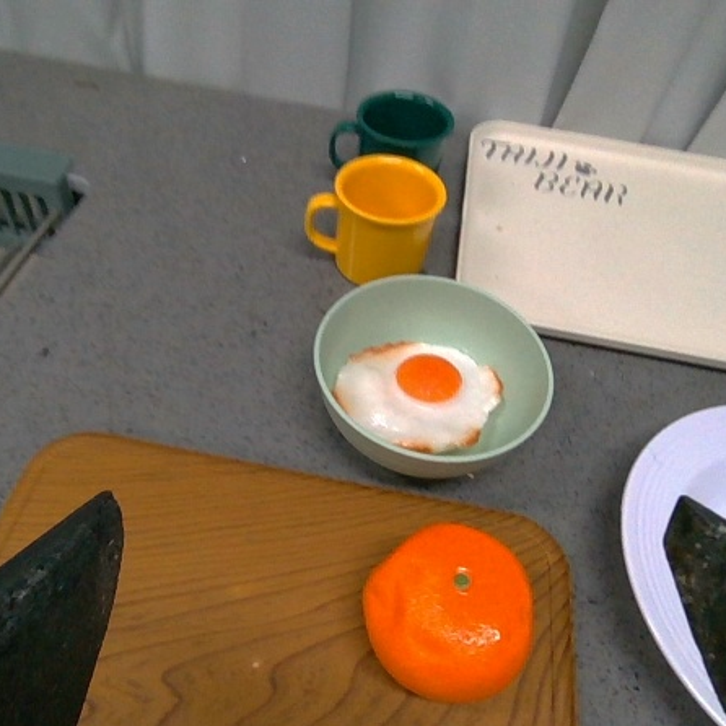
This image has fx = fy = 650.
The orange near (448, 609): how do the jaws need to move on all three axes to get there, in m? Your fingertips get to the orange near (448, 609) if you move the hand 0.039 m to the right, 0.140 m down and 0.108 m forward.
